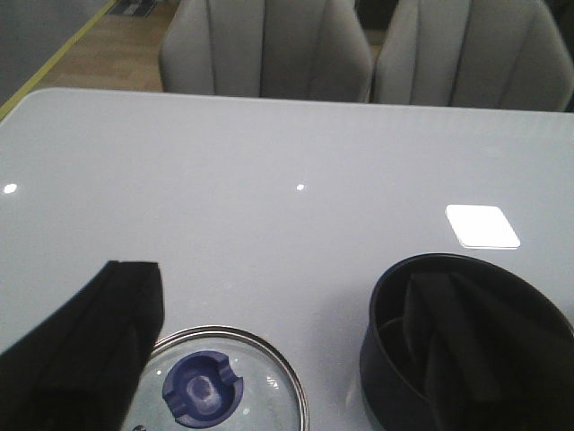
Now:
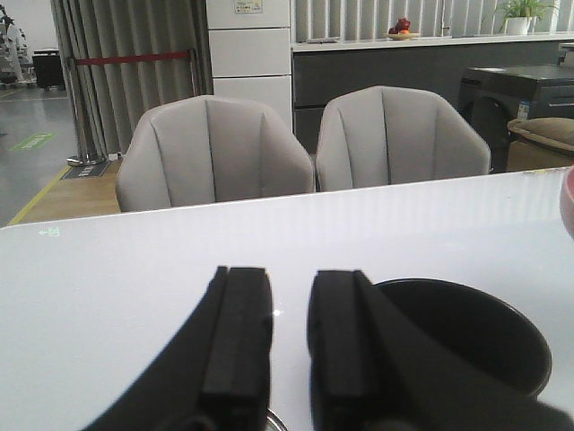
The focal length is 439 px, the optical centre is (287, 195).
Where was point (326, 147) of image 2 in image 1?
[392, 45]
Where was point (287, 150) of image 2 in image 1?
[348, 42]
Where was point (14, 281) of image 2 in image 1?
[52, 155]
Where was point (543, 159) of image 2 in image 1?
out of view
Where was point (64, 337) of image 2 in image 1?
[98, 230]
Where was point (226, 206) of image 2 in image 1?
[272, 104]
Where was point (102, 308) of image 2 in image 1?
[136, 204]
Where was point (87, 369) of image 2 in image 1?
hidden
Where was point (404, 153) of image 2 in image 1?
[479, 65]
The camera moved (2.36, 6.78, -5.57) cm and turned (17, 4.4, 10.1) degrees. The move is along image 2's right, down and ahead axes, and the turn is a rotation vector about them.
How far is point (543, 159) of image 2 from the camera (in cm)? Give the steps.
Match in image 1: out of view, so can't triangulate
Depth ≈ 174.4 cm
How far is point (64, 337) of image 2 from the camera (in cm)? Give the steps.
Match in image 1: (98, 230)
Lens distortion: small
With the camera's turn undone = (98, 230) rotated by (-17, -4.4, -10.1) degrees = (61, 414)
Disparity in y = 414 - 337 = 77 px
Pixels from centre = 414 - 195 = 219 px
Depth = (focal length * move down - pixels from centre * move ahead) / disparity = (439 * 6.78 - 219 * (-5.57)) / 77 = (2976.42 - (-1219.83)) / 77 = 4196.25 / 77 = 54.5 cm
